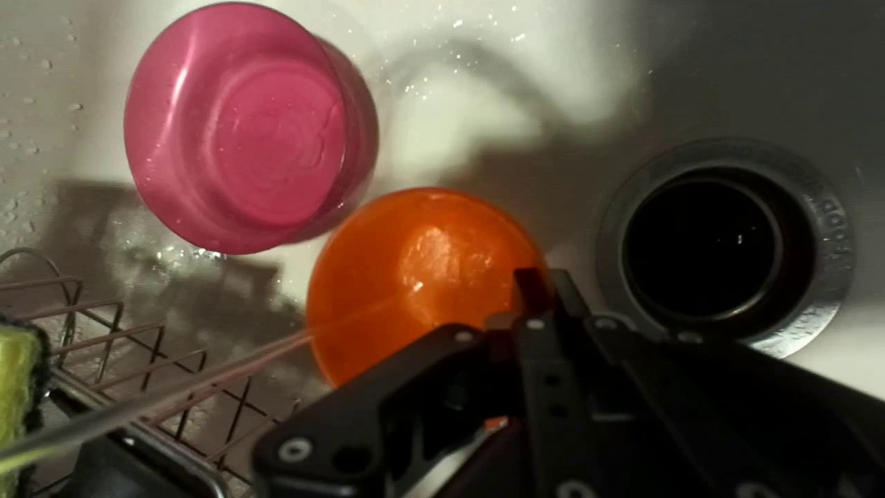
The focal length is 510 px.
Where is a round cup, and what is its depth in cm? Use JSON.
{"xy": [253, 142], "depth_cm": 29.2}
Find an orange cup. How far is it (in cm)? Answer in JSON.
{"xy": [422, 256], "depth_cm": 20.5}
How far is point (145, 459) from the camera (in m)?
0.146
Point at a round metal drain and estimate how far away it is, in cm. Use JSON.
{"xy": [727, 241], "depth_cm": 25.1}
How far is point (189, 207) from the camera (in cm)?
27.6
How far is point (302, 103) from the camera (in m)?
0.285
